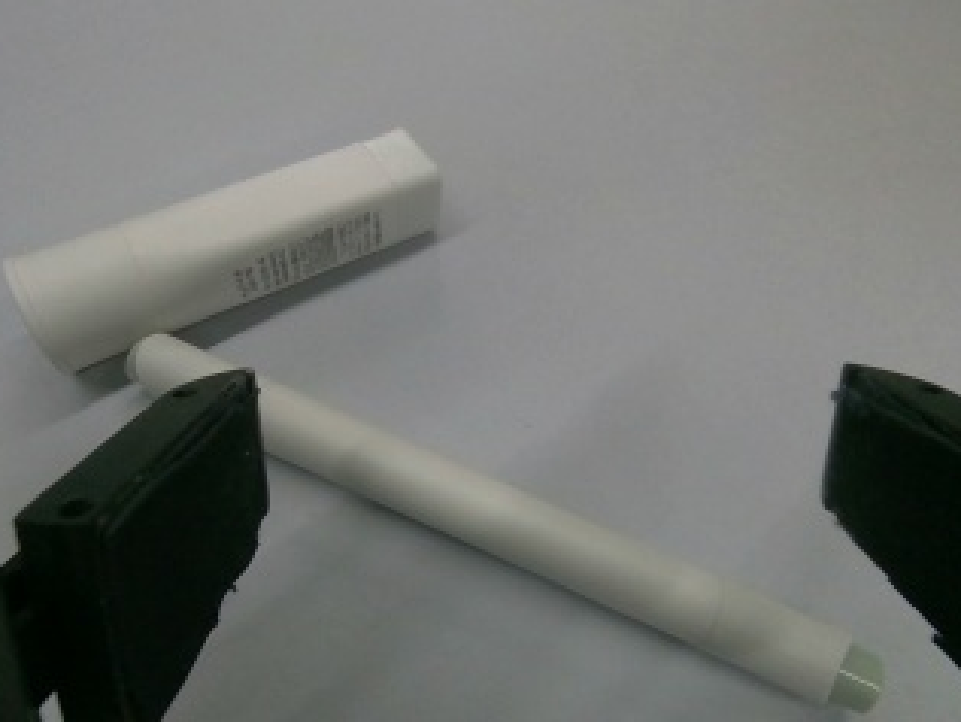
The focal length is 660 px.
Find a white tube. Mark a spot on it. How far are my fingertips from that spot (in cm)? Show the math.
Where the fingertips would meet: at (532, 402), depth ≈ 11.4 cm
White tube: at (137, 277), depth ≈ 12.7 cm
Forward = object depth - fingertip depth = 12.7 - 11.4 = 1.3 cm
Right of the fingertips ≈ -7.5 cm
Down from the fingertips ≈ -2.3 cm
Straight-line distance = √(forward² + right² + down²) = √(1.3² + (-7.5)² + (-2.3)²) = 8.0 cm
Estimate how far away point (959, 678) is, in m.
0.12
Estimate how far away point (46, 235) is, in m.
0.16
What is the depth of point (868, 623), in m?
0.12
